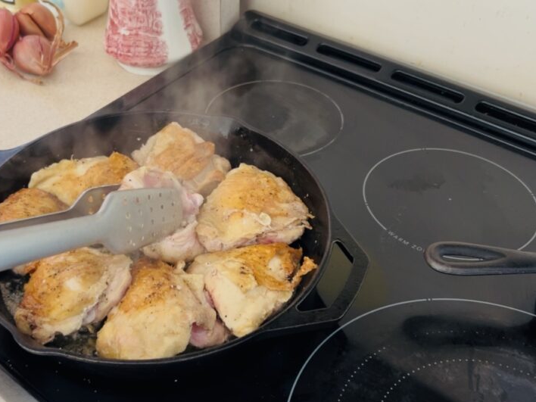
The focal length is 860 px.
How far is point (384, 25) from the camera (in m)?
0.984
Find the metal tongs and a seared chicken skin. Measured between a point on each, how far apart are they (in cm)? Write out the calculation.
Metal tongs: pixel (17, 244), depth ≈ 58.4 cm
Seared chicken skin: pixel (160, 316), depth ≈ 67.6 cm
Offset in the image plane ≈ 11.2 cm
Depth offset = 67.6 - 58.4 = 9.2 cm
Total distance = √(offset in the image plane² + depth offset²) = √(11.2² + 9.2²) = 14.5 cm
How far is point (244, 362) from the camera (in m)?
0.707
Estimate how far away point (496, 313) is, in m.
0.740
